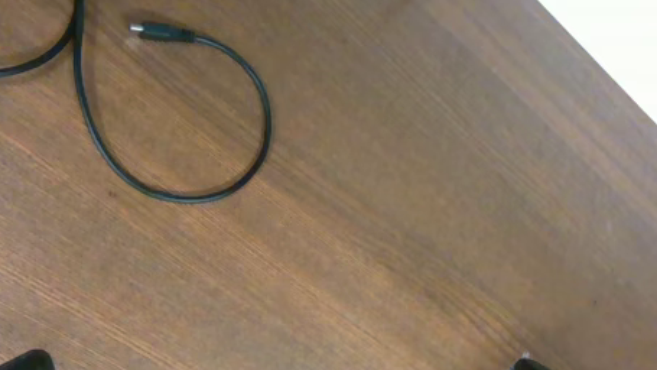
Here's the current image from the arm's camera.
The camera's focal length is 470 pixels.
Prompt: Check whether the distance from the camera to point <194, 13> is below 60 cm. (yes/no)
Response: Yes.

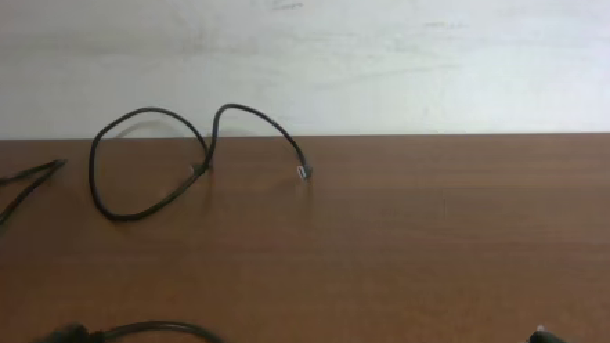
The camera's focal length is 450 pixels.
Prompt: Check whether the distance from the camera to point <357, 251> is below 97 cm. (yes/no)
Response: Yes.

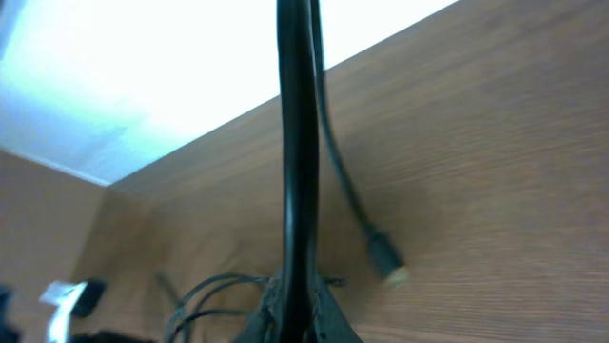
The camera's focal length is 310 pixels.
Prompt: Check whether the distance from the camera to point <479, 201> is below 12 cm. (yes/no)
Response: No.

